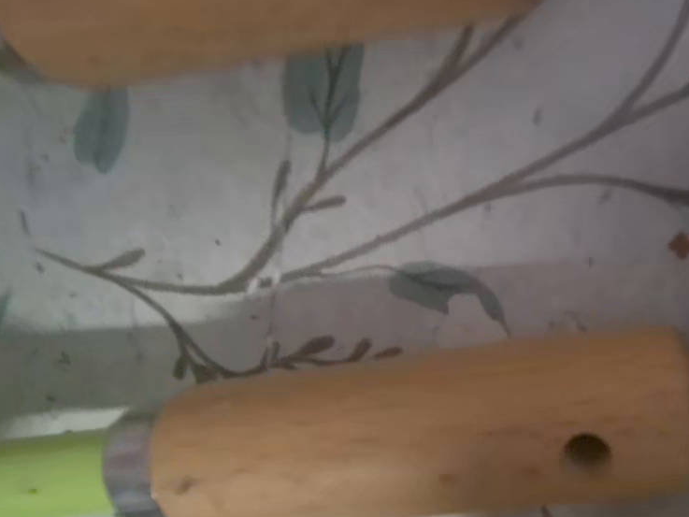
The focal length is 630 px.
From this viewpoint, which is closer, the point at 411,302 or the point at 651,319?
the point at 651,319

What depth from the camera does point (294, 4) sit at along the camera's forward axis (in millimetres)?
98

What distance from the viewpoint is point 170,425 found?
0.107 meters

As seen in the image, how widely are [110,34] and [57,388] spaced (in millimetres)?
73

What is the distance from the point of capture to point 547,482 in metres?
0.082

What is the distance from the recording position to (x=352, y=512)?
0.096 meters

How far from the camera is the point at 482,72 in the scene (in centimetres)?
10.3

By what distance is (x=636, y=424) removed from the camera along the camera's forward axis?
0.075 meters

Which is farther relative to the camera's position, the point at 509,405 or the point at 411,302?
the point at 411,302

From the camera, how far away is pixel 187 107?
130 millimetres

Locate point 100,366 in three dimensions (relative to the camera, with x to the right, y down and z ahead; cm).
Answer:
(-4.6, 2.2, 14.7)

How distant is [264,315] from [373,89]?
4.3 centimetres

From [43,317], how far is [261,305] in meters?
0.050

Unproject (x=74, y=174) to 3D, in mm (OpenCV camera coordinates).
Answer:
(-47, -13, 144)

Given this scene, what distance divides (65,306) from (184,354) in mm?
27

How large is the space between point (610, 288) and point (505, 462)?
0.107 feet

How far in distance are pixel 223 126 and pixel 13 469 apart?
0.205 feet

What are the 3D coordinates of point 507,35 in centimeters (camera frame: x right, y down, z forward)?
(2.6, -3.2, 10.0)

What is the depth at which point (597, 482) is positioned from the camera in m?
0.079

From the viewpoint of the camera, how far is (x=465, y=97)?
10.5cm
